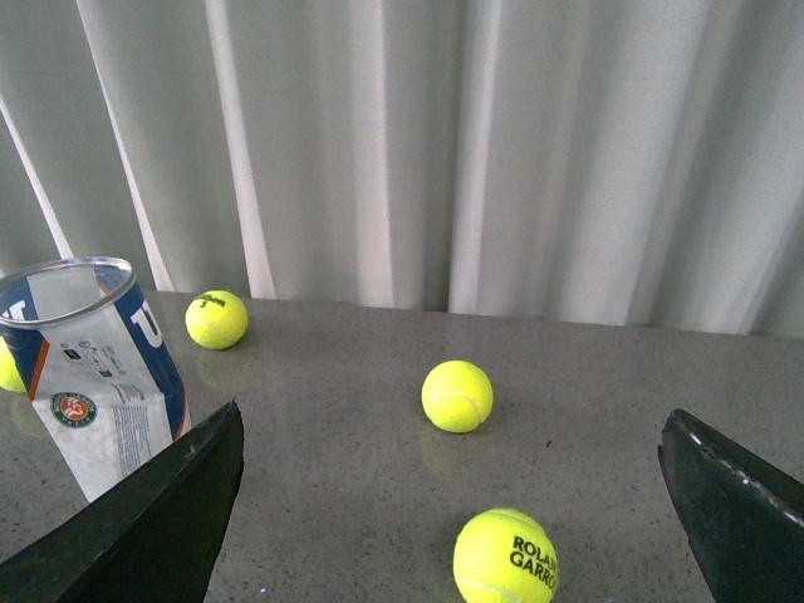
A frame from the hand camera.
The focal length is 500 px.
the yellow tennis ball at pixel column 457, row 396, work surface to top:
6.5 cm
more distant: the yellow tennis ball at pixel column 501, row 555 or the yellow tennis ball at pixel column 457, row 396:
the yellow tennis ball at pixel column 457, row 396
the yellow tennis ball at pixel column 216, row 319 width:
6.8 cm
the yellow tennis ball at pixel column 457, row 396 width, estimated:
6.5 cm
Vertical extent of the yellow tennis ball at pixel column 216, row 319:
6.6 cm
